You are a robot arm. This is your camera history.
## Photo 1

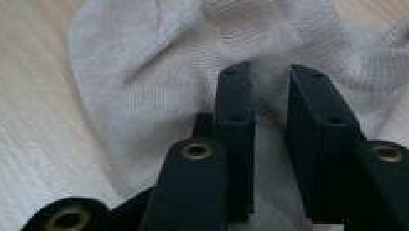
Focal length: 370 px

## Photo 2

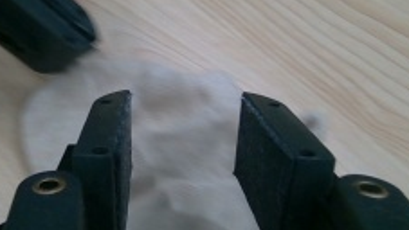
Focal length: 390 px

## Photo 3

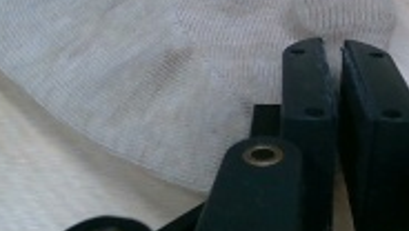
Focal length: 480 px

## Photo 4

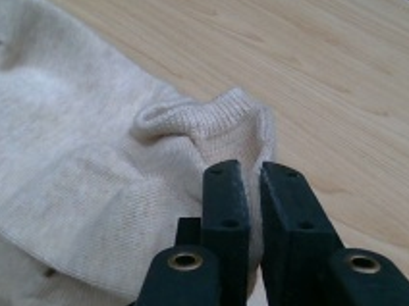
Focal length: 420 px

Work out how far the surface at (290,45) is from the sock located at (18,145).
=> 281 mm
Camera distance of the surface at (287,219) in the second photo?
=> 79 mm
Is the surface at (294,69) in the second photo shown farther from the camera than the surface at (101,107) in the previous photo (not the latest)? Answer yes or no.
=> yes
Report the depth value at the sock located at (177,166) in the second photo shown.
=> 140 mm
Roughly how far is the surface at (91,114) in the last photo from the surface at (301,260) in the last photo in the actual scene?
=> 83 mm
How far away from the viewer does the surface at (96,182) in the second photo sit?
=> 70 mm
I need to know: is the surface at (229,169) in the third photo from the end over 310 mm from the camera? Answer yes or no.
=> no
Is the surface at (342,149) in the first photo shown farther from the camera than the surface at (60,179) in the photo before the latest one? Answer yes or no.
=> no
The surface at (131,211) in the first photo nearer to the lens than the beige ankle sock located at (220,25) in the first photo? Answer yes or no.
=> yes
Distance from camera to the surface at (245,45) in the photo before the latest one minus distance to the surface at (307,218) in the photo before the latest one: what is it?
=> 24 mm
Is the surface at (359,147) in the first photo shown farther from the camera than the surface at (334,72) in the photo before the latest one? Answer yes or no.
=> no
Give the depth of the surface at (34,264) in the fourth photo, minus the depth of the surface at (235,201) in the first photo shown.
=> 97 mm
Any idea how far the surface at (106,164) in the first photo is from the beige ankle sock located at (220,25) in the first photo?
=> 51 mm
